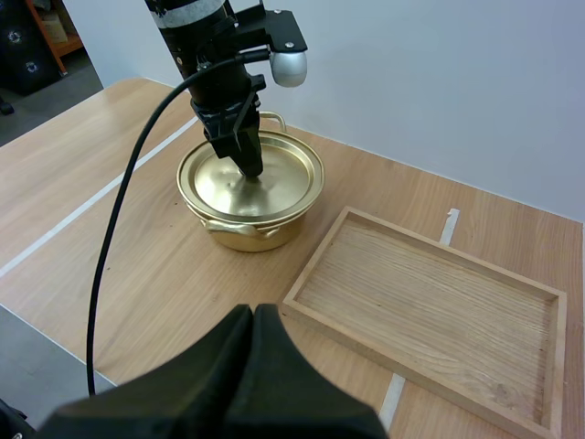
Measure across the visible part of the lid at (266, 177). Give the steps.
Actual size ~ 16.5 cm
Edge pixels: (182, 194), (322, 166)
Size in the image = sqrt((322 - 182)**2 + (194 - 166)**2) = 143 px
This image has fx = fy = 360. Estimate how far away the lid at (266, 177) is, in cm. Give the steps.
Depth = focal length * actual size / size in the image = 360 * 16.5 / 143 = 41.5 cm
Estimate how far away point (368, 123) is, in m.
0.530
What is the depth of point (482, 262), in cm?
40.0
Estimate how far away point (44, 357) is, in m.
1.079
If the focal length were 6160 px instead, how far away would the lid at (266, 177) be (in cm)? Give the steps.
Depth = focal length * actual size / size in the image = 6160 * 16.5 / 143 = 710.8 cm
